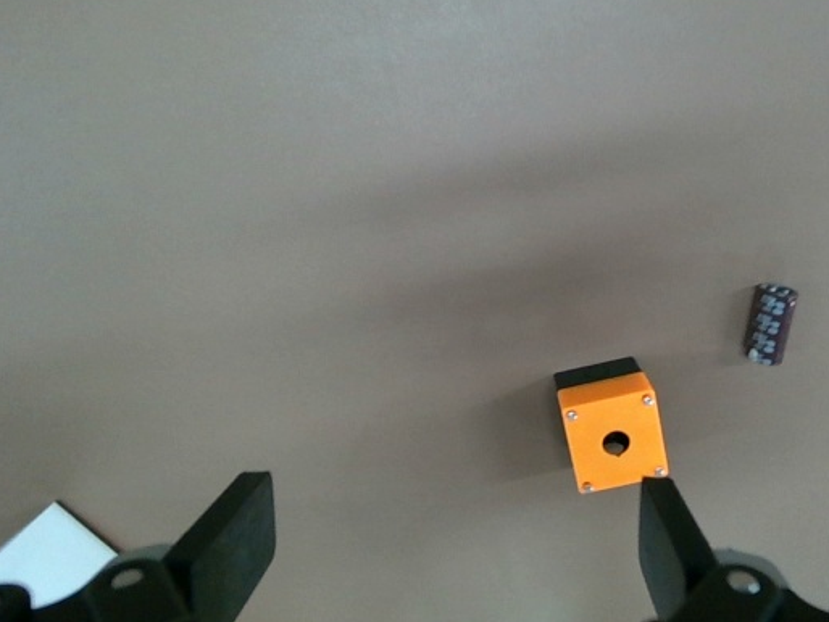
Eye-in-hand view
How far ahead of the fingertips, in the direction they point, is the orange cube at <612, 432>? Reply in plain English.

I'd say 32.3 cm.

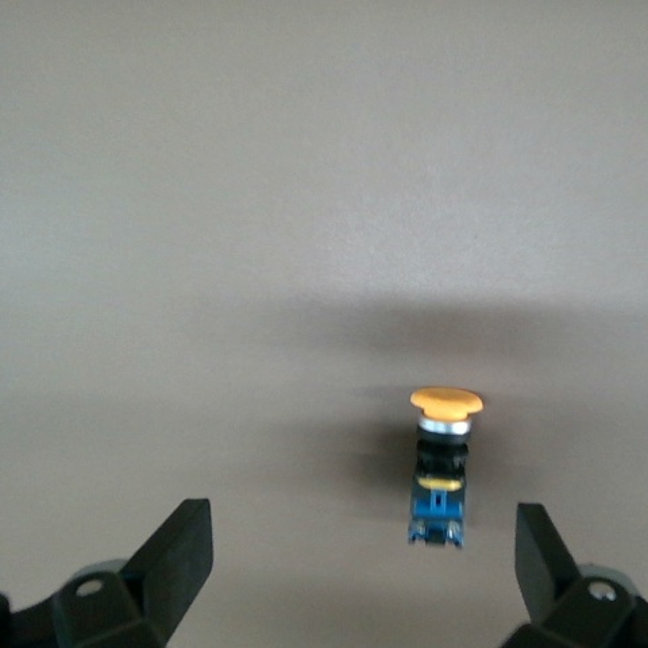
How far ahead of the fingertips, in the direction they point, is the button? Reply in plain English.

I'd say 10.4 cm.

